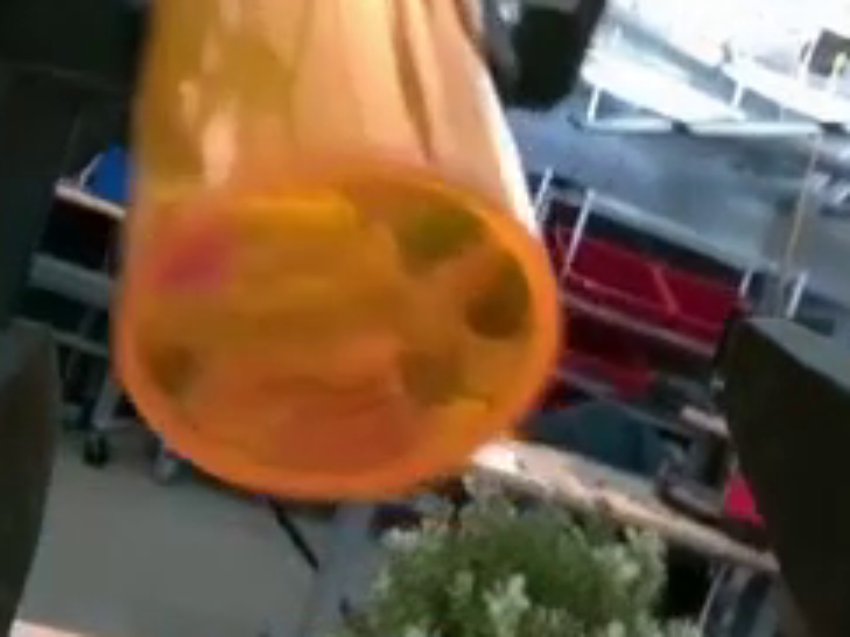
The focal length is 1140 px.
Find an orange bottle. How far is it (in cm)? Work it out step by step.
Location: (334, 316)
Endpoints: (133, 161), (523, 195)
Size in pixels = √((523 − 133)² + (195 − 161)²) = 391 px
Real size ≈ 3.8 cm
Distance = focal length × real size ÷ size in pixels = 1140 × 3.8 ÷ 391 = 11.1 cm
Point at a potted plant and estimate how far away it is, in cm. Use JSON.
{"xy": [522, 586], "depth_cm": 52.0}
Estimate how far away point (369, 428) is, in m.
0.11
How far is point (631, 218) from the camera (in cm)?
497.0
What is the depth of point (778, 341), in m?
0.10
